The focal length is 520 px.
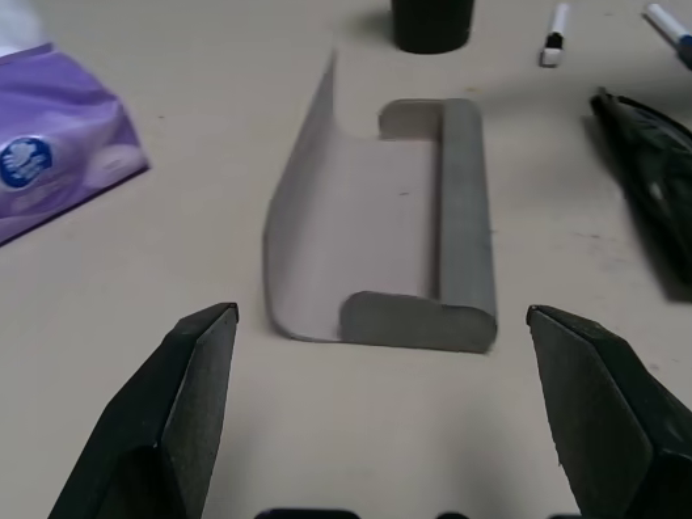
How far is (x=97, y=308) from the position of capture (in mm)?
223

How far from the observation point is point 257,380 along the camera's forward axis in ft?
0.619

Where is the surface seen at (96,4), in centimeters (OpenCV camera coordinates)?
(-28.5, -29.2, 57.7)

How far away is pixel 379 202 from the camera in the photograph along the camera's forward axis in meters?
0.259

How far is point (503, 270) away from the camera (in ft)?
0.714

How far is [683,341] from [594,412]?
0.123m

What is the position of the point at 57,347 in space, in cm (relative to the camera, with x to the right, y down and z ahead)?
(-12.0, 3.7, 20.8)

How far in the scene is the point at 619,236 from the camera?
0.742 feet

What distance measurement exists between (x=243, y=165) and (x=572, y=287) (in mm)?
188

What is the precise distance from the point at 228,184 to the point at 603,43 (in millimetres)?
288

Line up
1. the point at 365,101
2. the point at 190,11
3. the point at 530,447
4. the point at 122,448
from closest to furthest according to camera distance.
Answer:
1. the point at 122,448
2. the point at 530,447
3. the point at 365,101
4. the point at 190,11

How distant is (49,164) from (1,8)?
84mm

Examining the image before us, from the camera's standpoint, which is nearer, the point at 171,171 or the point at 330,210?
the point at 330,210

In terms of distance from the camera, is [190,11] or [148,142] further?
[190,11]

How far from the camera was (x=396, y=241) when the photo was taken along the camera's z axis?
23.7cm

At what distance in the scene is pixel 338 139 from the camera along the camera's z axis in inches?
12.06

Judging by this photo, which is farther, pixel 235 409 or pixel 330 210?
pixel 330 210

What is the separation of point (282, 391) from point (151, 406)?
10.7 cm

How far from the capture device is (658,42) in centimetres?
36.4

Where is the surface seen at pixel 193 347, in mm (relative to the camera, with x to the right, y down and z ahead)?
(-28, 17, 95)

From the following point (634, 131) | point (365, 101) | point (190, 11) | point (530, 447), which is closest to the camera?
point (530, 447)

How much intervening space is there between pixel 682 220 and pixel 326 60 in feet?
0.916

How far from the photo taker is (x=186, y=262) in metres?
0.240
